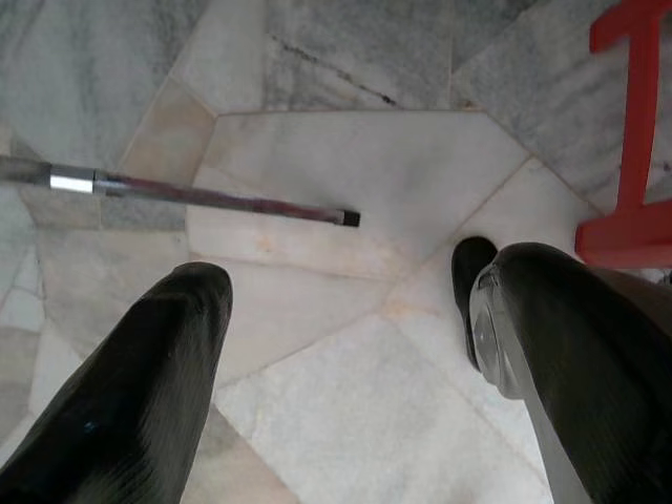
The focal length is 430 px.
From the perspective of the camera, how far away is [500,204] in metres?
0.614

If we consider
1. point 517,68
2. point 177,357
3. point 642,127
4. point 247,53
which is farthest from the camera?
point 247,53

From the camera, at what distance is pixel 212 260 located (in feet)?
2.313

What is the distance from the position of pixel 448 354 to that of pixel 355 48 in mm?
475

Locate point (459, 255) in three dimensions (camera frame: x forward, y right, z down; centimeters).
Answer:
(61.4, 17.1, 0.6)

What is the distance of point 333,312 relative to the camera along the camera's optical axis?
667 millimetres

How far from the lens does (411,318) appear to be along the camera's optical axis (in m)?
0.645

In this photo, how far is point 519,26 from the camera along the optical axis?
0.591m

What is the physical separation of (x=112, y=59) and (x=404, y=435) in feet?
2.565

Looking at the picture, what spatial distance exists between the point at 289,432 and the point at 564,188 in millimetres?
557

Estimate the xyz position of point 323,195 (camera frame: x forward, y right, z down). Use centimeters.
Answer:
(66.1, -2.5, -8.6)

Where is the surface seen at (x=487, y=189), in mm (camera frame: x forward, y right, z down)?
(616, 213, -90)

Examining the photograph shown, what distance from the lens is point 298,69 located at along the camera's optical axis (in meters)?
0.654

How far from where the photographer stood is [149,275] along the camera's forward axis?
0.731 m

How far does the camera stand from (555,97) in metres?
0.589

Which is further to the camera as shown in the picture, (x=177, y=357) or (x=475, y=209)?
(x=475, y=209)

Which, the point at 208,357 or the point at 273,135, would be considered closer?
the point at 208,357

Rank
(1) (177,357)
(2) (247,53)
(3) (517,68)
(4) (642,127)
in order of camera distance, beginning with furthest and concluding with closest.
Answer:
(2) (247,53), (3) (517,68), (4) (642,127), (1) (177,357)

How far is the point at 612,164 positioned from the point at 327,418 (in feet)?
1.828

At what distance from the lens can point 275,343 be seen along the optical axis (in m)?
0.689

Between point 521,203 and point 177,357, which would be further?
point 521,203

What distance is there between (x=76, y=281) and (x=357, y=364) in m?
0.526

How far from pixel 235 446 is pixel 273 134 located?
51.5 cm
